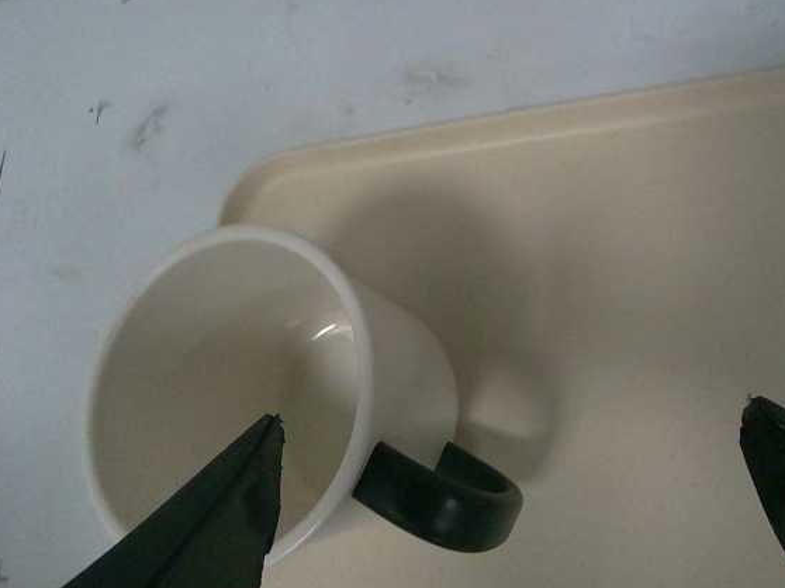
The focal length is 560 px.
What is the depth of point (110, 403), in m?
0.160
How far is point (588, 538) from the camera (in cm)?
18.3
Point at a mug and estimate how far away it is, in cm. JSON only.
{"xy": [249, 327], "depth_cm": 20.5}
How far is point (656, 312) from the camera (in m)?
0.195
